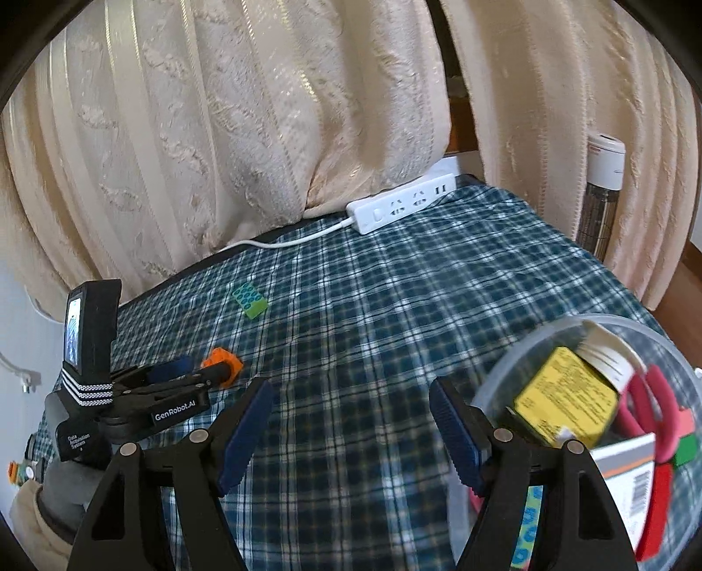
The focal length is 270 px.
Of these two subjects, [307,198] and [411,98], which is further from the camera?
[307,198]

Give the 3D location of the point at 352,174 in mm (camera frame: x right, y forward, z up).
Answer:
(0, 399, 218)

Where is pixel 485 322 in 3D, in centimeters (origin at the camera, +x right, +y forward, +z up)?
(11.5, 21.3, -1.1)

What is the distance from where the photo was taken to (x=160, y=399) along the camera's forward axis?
13.4cm

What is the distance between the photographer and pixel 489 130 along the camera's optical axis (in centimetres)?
36.3

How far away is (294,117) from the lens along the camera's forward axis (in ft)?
1.026

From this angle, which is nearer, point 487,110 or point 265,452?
point 265,452

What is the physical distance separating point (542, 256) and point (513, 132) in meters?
0.297

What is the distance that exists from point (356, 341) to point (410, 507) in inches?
5.82

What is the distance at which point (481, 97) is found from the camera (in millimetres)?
321

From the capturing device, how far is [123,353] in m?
0.355

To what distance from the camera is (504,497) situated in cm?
4.7

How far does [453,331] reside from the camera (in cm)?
21.7

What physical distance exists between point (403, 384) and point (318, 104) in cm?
39.5

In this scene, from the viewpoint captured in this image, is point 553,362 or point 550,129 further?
point 550,129

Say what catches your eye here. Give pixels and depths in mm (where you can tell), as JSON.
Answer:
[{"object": "orange brick", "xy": [221, 356], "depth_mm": 247}, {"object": "tall heater", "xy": [603, 193]}, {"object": "clear plastic bowl", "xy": [517, 373]}, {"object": "green block", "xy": [250, 300], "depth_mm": 313}]

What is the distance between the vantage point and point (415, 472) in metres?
0.148

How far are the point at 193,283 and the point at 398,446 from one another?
0.450m
